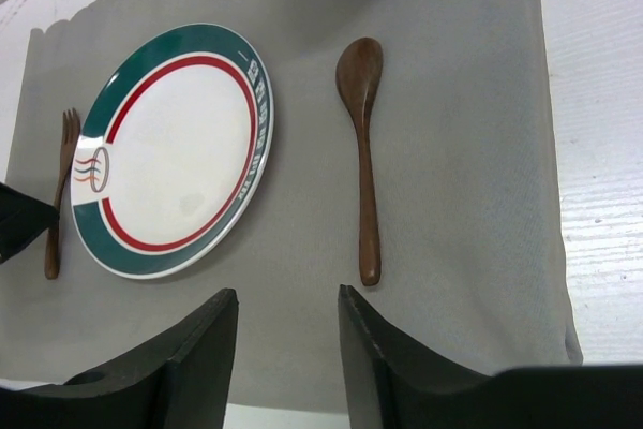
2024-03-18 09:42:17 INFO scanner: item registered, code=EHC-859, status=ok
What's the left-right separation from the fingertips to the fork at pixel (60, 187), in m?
left 0.218

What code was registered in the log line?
EHC-859

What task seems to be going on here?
Setting a table

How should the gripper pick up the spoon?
Close the jaws gently across the middle of its slim handle and lift it straight up.

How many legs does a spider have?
Eight legs

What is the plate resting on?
A grey mat

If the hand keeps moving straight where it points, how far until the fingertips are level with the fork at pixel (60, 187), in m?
0.210

